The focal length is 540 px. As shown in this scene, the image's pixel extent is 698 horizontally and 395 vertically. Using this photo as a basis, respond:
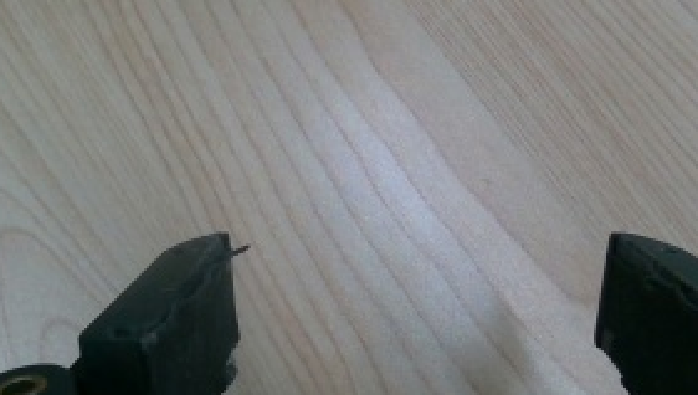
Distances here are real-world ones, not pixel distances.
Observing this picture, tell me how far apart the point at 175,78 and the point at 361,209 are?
0.067m

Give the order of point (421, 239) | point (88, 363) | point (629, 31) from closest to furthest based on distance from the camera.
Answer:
point (88, 363), point (421, 239), point (629, 31)

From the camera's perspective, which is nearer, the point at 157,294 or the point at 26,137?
the point at 157,294

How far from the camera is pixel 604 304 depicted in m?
0.092

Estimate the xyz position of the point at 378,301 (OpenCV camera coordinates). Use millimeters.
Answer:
(8, 27, 139)

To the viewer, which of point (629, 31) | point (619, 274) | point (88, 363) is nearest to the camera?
point (88, 363)

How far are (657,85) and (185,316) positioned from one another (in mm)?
150

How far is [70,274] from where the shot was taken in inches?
5.61

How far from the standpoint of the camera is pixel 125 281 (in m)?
0.142

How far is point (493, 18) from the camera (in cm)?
16.7

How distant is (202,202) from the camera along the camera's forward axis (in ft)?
0.488

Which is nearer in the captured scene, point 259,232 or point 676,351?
point 676,351

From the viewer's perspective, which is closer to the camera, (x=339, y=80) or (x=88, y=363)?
(x=88, y=363)

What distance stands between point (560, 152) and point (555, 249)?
2.9 cm

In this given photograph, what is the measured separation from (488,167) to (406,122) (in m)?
0.026

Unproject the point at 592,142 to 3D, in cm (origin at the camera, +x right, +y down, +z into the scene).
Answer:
(7.0, -1.6, 15.3)

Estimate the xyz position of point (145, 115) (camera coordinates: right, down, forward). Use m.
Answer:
(-0.057, -0.023, 0.157)

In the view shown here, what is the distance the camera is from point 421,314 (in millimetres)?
138

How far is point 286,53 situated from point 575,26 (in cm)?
8.8

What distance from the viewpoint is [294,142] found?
0.154 meters

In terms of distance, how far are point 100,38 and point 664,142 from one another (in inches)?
6.59

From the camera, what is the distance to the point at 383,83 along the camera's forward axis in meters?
0.160

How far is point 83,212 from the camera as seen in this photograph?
0.148 meters
